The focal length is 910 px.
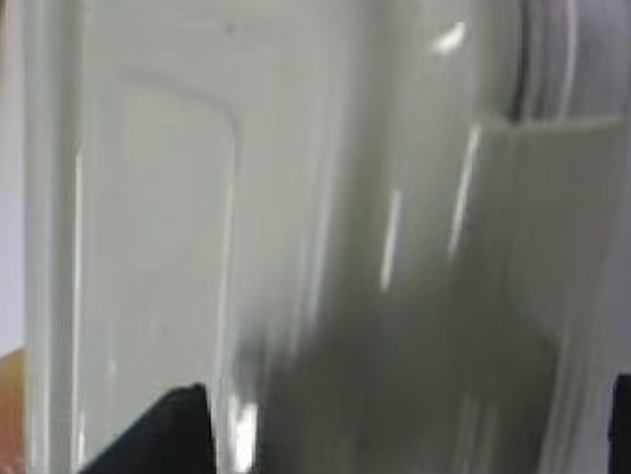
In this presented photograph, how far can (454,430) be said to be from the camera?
10.3 centimetres

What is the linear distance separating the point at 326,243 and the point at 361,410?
2.0 cm

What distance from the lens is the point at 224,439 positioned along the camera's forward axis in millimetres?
124

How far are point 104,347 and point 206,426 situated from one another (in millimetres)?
41

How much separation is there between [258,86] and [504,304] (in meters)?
0.04

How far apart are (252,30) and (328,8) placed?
0.01m

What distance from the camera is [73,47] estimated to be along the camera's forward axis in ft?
0.47

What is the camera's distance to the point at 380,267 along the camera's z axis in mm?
100

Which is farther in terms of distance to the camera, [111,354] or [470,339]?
[111,354]

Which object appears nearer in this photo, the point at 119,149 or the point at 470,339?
the point at 470,339

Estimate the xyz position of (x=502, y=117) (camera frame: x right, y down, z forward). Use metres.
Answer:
(0.019, -0.012, 0.091)

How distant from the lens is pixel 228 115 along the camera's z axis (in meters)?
0.12

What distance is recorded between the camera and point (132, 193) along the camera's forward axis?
5.39 inches

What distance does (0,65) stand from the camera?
294mm

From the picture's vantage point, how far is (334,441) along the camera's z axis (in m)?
0.11

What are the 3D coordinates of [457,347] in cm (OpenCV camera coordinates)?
(1.6, 1.2, 10.0)

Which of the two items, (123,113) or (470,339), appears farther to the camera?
(123,113)

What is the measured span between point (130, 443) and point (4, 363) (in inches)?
5.27

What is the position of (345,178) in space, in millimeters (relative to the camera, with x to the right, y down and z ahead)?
(3, -6, 100)

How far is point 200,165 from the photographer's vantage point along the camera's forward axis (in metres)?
0.12
